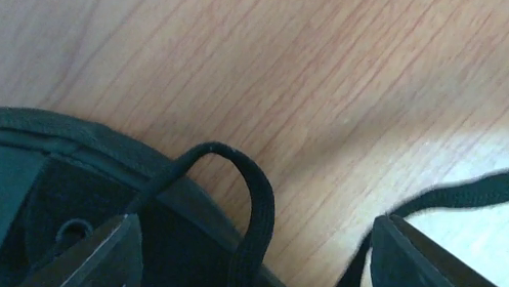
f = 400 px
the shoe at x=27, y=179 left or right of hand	left
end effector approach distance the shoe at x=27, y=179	23 millimeters
